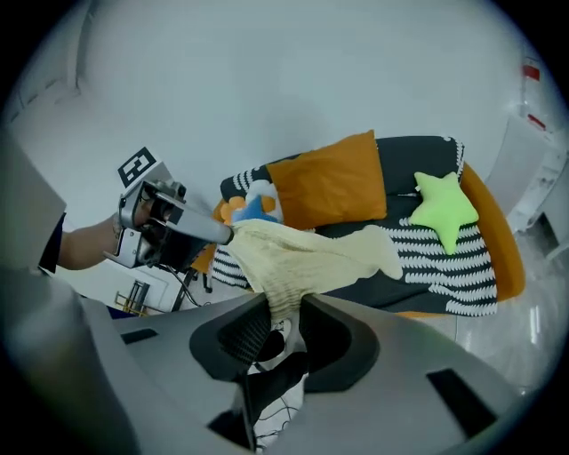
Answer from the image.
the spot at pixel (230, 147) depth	72.2 centimeters
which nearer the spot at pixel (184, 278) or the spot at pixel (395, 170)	the spot at pixel (395, 170)
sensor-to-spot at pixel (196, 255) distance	17.0 centimeters
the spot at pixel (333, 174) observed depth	51.0 centimeters
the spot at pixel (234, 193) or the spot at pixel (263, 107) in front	the spot at pixel (263, 107)
